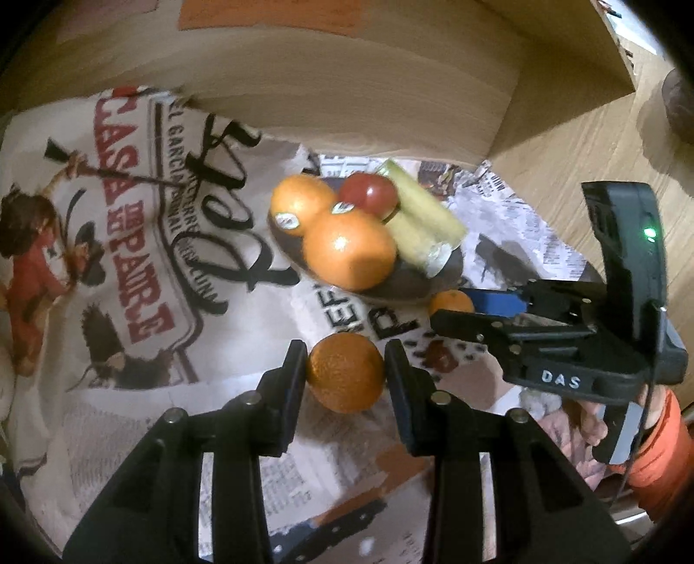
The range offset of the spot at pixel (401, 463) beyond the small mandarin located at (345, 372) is 26 millimetres.
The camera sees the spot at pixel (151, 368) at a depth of 131 millimetres.
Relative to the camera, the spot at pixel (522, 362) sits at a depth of 98 millimetres.
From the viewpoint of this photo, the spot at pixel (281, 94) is 254 millimetres away.
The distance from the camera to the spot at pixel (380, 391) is 110 millimetres.
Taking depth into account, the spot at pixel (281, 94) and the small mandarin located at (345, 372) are 308 millimetres apart.
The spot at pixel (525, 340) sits 114 millimetres from the camera.
